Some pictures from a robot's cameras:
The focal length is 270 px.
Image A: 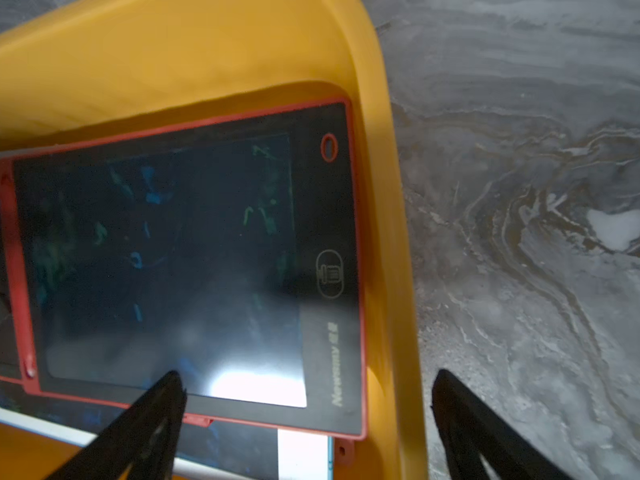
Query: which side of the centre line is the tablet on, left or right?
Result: left
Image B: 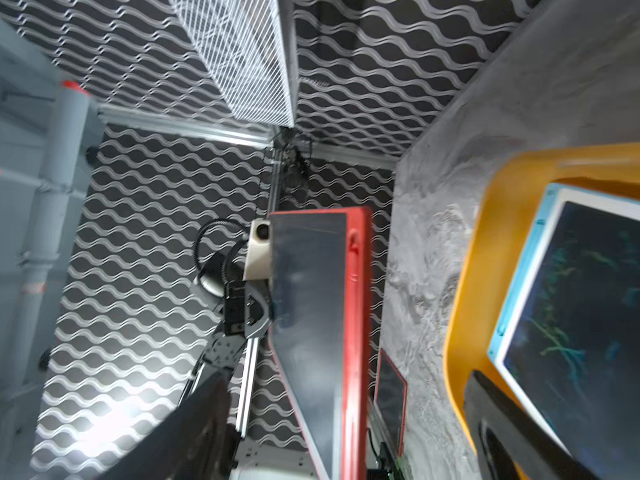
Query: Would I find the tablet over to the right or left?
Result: right
